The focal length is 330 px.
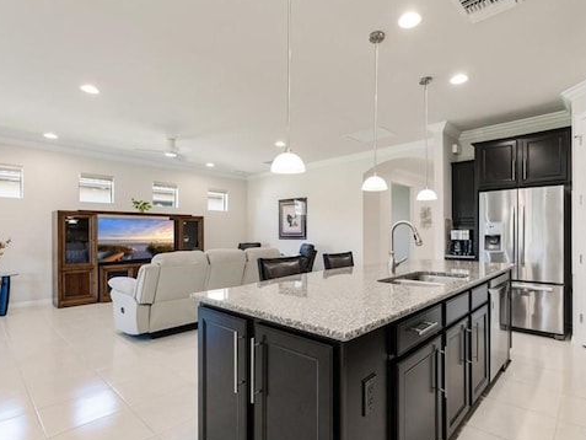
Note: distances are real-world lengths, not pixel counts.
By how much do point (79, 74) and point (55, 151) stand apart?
3551 millimetres

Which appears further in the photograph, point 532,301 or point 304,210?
point 304,210

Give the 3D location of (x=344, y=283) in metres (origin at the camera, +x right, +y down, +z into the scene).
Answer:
(0.35, 0.42, 2.13)

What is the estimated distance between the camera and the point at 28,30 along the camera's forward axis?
284cm

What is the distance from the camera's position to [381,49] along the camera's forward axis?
287 cm

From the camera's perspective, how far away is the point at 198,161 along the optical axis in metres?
7.63

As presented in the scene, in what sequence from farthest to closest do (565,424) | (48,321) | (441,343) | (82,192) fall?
1. (82,192)
2. (48,321)
3. (565,424)
4. (441,343)

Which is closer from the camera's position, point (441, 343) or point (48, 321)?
point (441, 343)

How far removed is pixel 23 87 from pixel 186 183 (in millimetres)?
4198

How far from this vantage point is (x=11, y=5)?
8.38 ft

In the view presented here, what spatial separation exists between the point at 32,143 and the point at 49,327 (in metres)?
3.39

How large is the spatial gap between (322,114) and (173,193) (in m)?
4.73

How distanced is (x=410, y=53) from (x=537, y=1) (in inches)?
37.6

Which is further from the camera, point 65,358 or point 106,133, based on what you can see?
point 106,133

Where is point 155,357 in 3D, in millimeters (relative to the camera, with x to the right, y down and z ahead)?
(-1388, 1410, 3430)

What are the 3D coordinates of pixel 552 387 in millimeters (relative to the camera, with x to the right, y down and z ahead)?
(2096, 1354, 2423)

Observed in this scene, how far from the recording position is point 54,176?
6390 millimetres

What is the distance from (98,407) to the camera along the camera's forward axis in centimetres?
244

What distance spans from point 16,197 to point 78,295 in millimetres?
1933

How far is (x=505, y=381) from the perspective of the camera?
2572mm

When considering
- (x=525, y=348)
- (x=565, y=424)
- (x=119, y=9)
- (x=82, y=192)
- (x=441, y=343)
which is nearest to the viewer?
(x=441, y=343)

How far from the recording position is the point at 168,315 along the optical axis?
160 inches

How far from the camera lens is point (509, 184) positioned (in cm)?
405
